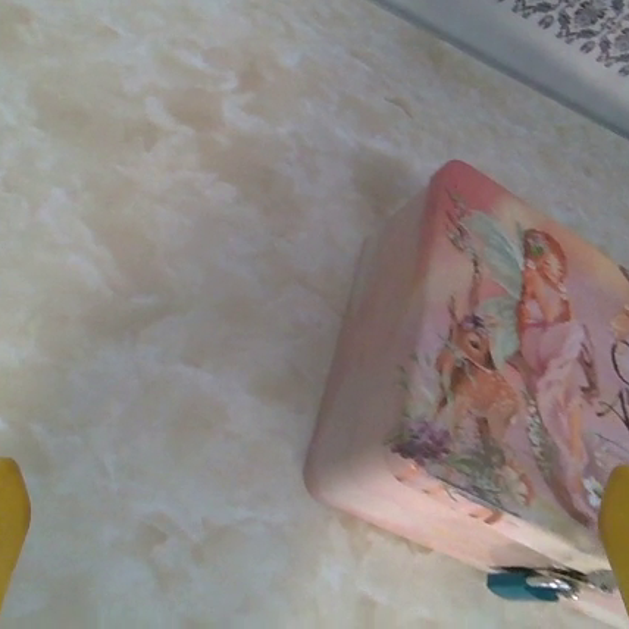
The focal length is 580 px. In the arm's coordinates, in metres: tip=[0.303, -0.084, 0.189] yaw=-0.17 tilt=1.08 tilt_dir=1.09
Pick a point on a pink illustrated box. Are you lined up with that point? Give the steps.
Pink illustrated box: pixel (510, 368)
Where the gripper would land, going straight down: (90, 570)
Offset right in the picture ≈ 0.152 m
Offset up in the picture ≈ 0.084 m
Picture right, in the arm's axes = (cos(yaw), sin(yaw)) = (cos(-0.17), sin(-0.17)) = (0.986, -0.169)
Picture up, in the arm's axes = (-sin(yaw), cos(yaw)) = (0.169, 0.986)
Move = offset right * picture right + offset up * picture up = 0.152 * (0.986, -0.169) + 0.084 * (0.169, 0.986) = (0.164, 0.057) m
New position = tip + move = (0.303, -0.084) + (0.164, 0.057) = (0.467, -0.027) m
Distance to move = sqrt(0.164^2 + 0.057^2) = 0.174 m
Lined up (within 0.02 m)? 0.174 >= 0.02, so no
